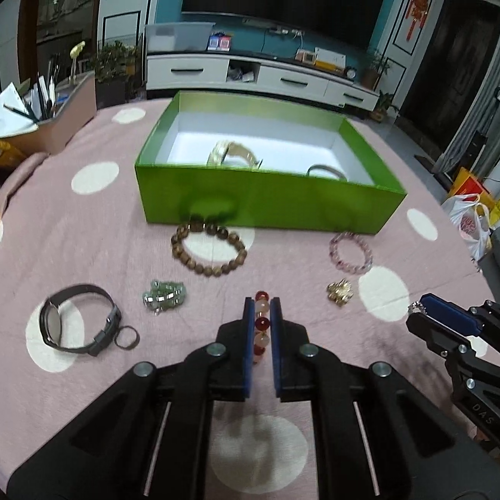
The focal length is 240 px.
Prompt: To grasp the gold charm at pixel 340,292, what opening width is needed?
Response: 0.024 metres

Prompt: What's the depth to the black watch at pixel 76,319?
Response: 0.147 metres

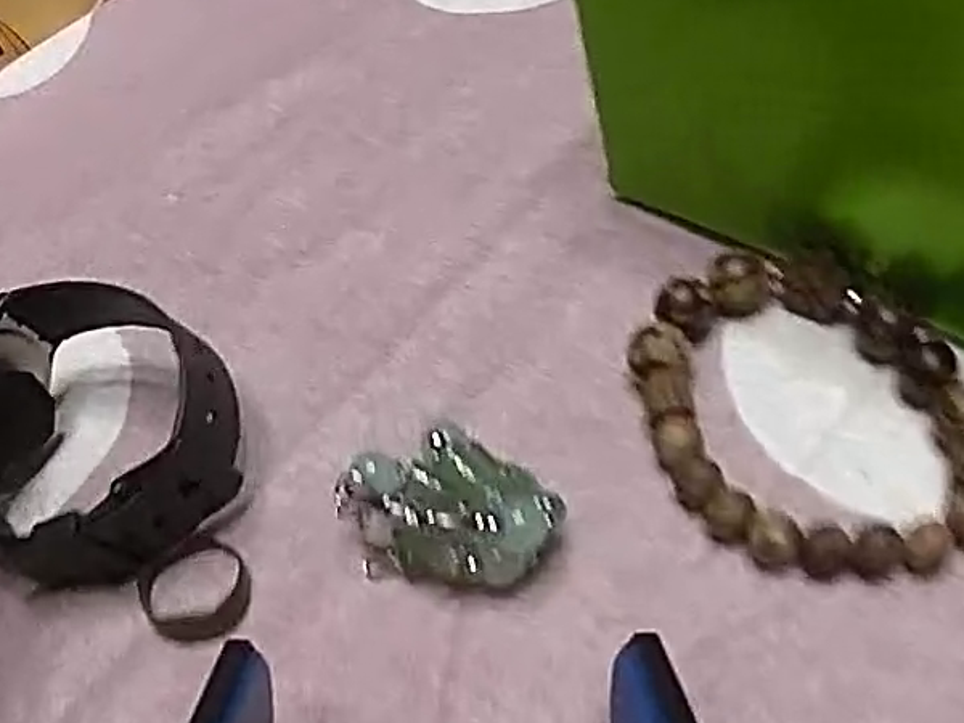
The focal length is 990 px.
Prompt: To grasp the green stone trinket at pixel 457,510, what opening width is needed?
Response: 0.025 metres

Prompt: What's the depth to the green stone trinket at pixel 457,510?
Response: 0.152 metres

